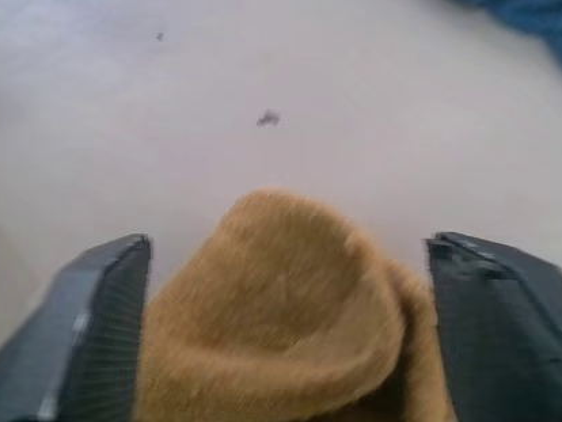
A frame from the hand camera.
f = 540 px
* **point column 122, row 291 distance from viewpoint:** 82 mm
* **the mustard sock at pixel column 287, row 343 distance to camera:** 139 mm
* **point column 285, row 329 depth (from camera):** 141 mm
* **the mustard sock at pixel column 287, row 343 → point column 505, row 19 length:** 225 mm
